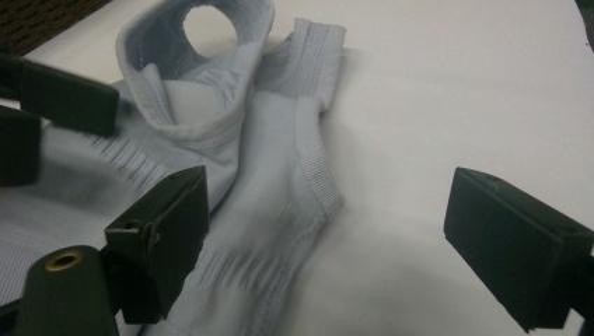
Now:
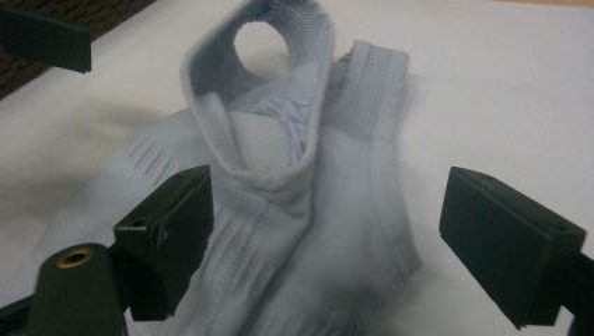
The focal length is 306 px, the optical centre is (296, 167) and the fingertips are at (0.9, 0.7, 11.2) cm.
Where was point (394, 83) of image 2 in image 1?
[331, 54]
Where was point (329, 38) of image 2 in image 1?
[270, 16]
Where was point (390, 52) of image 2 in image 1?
[327, 27]
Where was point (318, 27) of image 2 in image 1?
[261, 8]
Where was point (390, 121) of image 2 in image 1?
[328, 88]
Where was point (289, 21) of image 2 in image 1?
[234, 4]
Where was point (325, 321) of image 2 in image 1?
[250, 249]
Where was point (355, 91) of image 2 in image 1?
[297, 64]
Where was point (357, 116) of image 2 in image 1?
[299, 86]
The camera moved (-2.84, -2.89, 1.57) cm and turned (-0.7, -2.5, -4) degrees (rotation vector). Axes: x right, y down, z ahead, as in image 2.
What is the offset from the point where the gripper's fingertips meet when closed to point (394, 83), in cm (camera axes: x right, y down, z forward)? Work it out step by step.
Match in image 1: (331, 54)
Lens distortion: small
Corrected for the turn = (331, 54) rotated by (0.7, 2.5, 4) degrees = (353, 52)
Shift in x = 353 - 394 = -41 px
Pixels from centre = 353 - 296 = 57 px
Depth = (focal length * move right - pixels from centre * move ahead) / shift = (306 * (-2.84) - 57 * 1.57) / (-41) = (-869.04 - 89.49) / (-41) = -958.53 / (-41) = 23.4 cm
Right of the camera = (x - centre x) * depth / focal length = (394 - 296) * 23.4 / 306 = 7.5 cm
Down from the camera = (y - centre y) * depth / focal length = (83 - 167) * 23.4 / 306 = -6.4 cm
Offset = (right, down, depth) - fingertips = (7.5, -6.4, 23.4) - (0.9, 0.7, 11.2) = (6.6, -7.1, 12.2) cm
Between the fingers? no
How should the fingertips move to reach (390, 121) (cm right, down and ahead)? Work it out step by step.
Match in image 1: (328, 88)
Lens distortion: small
Corrected for the turn = (328, 88) rotated by (0.7, 2.5, 4) degrees = (347, 86)
Shift in x = 347 - 390 = -43 px
Pixels from centre = 347 - 296 = 51 px
Depth = (focal length * move right - pixels from centre * move ahead) / shift = (306 * (-2.84) - 51 * 1.57) / (-43) = (-869.04 - 80.07) / (-43) = -949.11 / (-43) = 22.1 cm
Right of the camera = (x - centre x) * depth / focal length = (390 - 296) * 22.1 / 306 = 6.8 cm
Down from the camera = (y - centre y) * depth / focal length = (121 - 167) * 22.1 / 306 = -3.3 cm
Offset = (right, down, depth) - fingertips = (6.8, -3.3, 22.1) - (0.9, 0.7, 11.2) = (5.9, -4.0, 10.9) cm
Between the fingers? no
